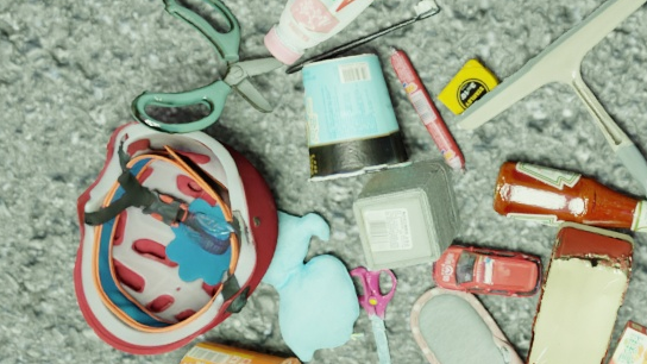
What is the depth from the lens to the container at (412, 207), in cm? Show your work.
Edges: (357, 224), (457, 207)
Real size parallel to the image plane: about 10.7 cm
Apparent size = sqrt((457 - 357)^2 + (224 - 207)^2) = 101 px
Focal length: about 1090 px
Depth = focal length * real size / apparent size = 1090 * 10.7 / 101 = 115.5 cm
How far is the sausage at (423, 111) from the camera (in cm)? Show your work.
Edges: (392, 49), (462, 173)
Real size parallel to the image plane: about 15.1 cm
Apparent size = sqrt((462 - 392)^2 + (173 - 49)^2) = 142 px
Depth = focal length * real size / apparent size = 1090 * 15.1 / 142 = 115.9 cm
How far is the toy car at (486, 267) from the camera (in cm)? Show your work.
Edges: (432, 264), (541, 277)
Real size parallel to the image plane: about 11.9 cm
Apparent size = sqrt((541 - 432)^2 + (277 - 264)^2) = 110 px
Depth = focal length * real size / apparent size = 1090 * 11.9 / 110 = 117.9 cm
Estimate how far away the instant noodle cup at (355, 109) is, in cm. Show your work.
Edges: (336, 57), (361, 173)
Real size parallel to the image plane: about 12.3 cm
Apparent size = sqrt((361 - 336)^2 + (173 - 57)^2) = 119 px
Depth = focal length * real size / apparent size = 1090 * 12.3 / 119 = 112.7 cm
